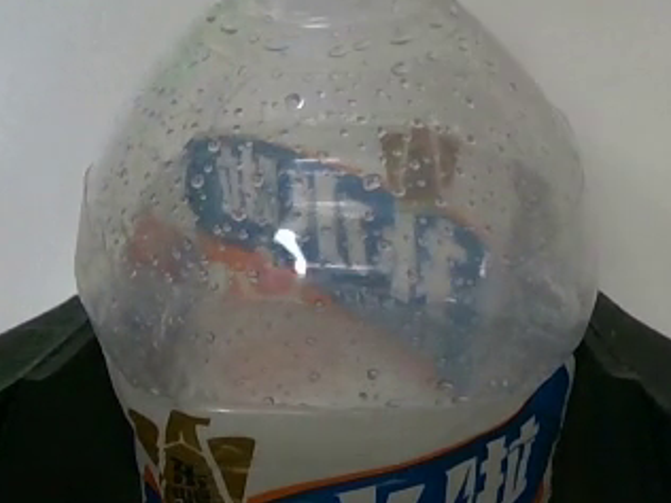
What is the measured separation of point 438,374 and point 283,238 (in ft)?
0.07

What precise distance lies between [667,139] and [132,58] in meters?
0.18

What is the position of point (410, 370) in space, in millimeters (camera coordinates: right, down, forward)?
(7, 11, 83)

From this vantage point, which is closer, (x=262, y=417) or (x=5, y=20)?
(x=262, y=417)

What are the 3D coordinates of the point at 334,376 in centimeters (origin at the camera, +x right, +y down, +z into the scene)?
(0.0, 1.2, 8.4)

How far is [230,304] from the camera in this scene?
8.6cm

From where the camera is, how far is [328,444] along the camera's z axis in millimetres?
86

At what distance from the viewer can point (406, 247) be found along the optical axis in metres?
0.08

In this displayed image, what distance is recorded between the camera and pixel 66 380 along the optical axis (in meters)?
0.09

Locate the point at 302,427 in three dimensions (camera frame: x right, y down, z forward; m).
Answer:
(-0.003, 0.017, 0.085)

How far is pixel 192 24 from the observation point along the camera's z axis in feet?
0.83

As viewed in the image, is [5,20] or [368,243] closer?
[368,243]

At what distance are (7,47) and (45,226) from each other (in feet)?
0.19

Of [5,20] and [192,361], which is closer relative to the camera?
[192,361]

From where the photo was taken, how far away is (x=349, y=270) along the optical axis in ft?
0.27

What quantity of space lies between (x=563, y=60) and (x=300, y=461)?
214mm

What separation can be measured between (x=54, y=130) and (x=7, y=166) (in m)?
0.02

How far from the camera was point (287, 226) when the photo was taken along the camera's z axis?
0.09 m

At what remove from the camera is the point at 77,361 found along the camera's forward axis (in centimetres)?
9.6

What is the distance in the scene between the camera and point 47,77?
261mm
